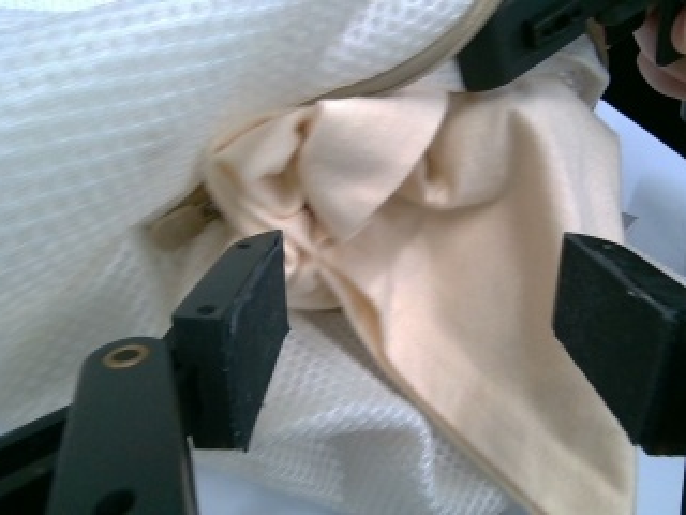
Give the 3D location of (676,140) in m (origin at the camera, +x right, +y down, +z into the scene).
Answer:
(0.285, -0.100, 0.376)

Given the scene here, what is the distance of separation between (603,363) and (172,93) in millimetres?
116

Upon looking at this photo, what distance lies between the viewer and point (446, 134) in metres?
0.164

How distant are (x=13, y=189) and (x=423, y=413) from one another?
0.438 feet

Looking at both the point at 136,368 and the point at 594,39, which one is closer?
the point at 136,368

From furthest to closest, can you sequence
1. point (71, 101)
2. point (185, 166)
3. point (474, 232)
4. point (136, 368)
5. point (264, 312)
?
point (474, 232) → point (185, 166) → point (71, 101) → point (264, 312) → point (136, 368)

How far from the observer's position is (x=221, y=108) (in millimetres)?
132

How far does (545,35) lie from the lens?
0.447 feet

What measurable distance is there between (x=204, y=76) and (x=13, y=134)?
4.5cm

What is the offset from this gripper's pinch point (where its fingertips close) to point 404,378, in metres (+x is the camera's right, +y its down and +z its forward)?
(0.003, 0.039, 0.045)

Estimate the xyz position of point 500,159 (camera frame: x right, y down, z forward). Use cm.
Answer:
(5.7, -3.5, 16.4)

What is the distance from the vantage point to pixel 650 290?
72mm

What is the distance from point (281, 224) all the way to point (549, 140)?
96 mm

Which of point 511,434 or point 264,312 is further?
point 511,434

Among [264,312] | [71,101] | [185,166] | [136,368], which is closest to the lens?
[136,368]

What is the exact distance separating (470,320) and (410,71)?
8.9 centimetres

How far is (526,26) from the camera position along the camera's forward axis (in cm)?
13.4

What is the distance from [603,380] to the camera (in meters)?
0.082

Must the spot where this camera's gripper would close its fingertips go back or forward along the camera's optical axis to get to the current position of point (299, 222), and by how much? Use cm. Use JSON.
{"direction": "forward", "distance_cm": 4.4}

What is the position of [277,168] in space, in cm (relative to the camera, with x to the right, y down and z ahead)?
(-2.0, -2.7, 14.3)

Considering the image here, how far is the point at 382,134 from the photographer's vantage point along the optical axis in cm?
14.1

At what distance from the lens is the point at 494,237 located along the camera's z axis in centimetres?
17.2

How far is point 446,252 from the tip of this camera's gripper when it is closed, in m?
0.071

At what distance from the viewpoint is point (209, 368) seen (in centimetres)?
7.2

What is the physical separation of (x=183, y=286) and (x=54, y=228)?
42mm

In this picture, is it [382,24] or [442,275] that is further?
[442,275]

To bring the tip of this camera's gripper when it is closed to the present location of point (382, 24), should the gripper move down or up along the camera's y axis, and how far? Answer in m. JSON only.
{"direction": "up", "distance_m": 0.065}
